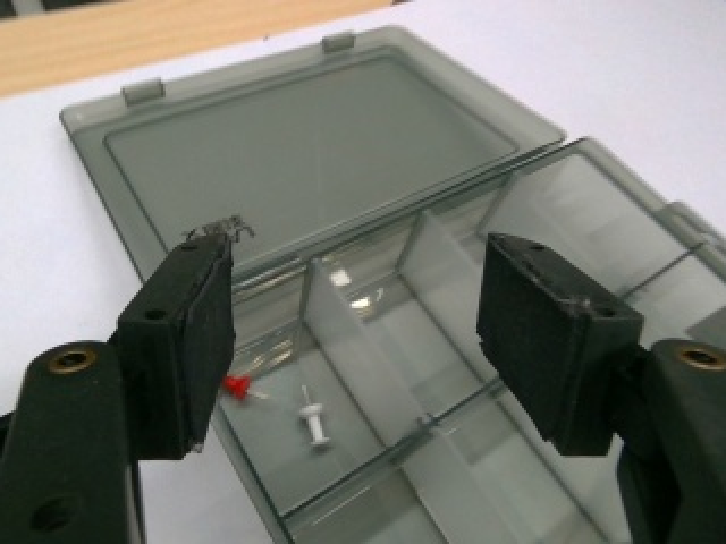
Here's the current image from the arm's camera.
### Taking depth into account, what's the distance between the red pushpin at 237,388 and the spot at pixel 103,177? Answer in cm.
11.0 centimetres

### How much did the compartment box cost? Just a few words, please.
Can't tell from the photo.

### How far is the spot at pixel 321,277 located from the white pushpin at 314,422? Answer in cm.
5.1 centimetres

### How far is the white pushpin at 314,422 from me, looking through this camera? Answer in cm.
16.9 centimetres

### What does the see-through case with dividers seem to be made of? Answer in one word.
Plastic

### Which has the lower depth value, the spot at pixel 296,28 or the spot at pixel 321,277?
The spot at pixel 321,277

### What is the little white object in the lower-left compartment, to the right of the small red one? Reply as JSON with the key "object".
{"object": "pushpin"}

